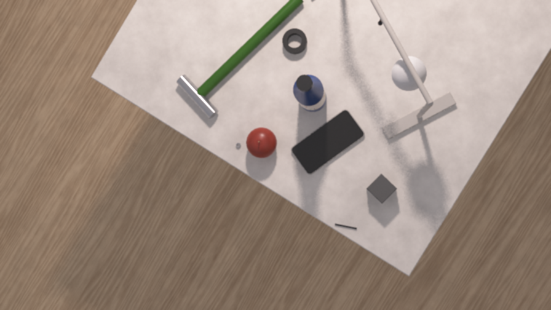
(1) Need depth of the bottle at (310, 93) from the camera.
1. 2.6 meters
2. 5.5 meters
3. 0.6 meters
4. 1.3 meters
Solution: 4
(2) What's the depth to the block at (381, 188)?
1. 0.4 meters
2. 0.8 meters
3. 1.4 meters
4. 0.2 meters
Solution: 3
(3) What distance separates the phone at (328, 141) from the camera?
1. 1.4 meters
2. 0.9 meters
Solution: 1
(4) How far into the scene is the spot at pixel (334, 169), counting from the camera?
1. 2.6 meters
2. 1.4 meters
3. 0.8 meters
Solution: 2
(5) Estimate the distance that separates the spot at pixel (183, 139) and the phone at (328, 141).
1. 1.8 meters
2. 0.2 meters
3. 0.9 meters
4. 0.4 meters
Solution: 3
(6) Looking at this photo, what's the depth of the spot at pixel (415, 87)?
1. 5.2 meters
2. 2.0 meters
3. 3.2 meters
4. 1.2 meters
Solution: 4
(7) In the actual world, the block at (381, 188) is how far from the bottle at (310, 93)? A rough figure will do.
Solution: 0.3 meters
